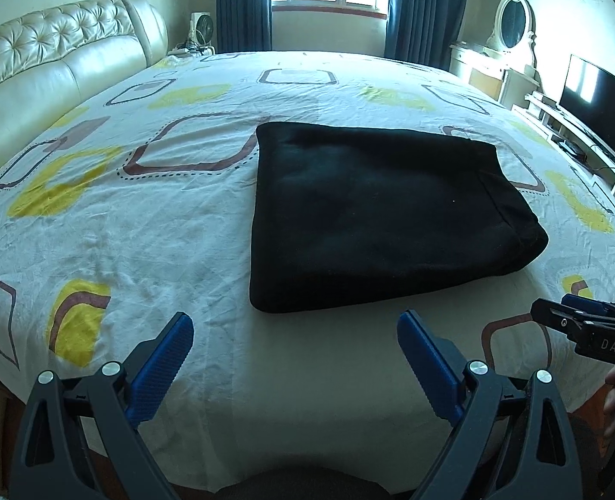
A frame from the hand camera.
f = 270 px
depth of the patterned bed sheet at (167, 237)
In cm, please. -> The camera sees the patterned bed sheet at (167, 237) at a depth of 23.1 centimetres.
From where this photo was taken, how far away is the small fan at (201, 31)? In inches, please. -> The camera is separated from the small fan at (201, 31) by 67.5 inches.
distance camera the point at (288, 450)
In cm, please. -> Relative to the camera, the point at (288, 450) sits at a depth of 14.6 centimetres.
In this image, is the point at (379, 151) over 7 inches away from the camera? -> yes
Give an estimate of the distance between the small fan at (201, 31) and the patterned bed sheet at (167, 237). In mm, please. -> A string stretched from the small fan at (201, 31) to the patterned bed sheet at (167, 237) would measure 2667 millimetres.
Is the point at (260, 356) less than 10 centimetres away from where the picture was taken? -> no
